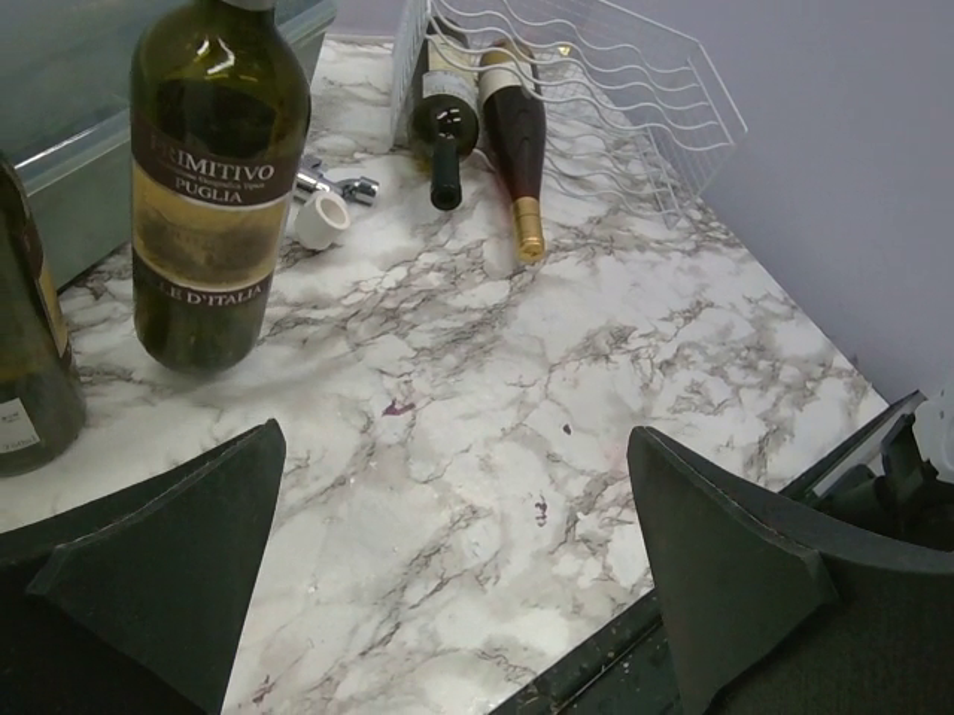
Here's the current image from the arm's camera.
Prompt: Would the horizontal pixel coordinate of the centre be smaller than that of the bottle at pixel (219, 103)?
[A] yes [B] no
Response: B

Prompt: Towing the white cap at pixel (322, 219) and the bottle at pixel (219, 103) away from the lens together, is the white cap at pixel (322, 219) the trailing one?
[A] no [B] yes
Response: A

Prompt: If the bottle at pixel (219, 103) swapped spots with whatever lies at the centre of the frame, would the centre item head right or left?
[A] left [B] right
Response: A

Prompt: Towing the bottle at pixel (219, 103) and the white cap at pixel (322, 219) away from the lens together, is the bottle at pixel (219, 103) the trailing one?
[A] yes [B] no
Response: A

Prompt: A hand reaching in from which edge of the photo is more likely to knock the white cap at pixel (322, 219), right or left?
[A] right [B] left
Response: B

